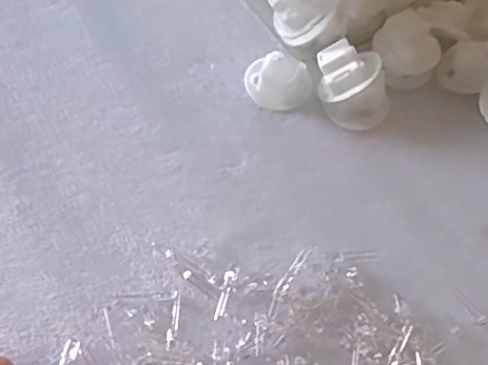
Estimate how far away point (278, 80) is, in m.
0.28
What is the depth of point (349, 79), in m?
0.28
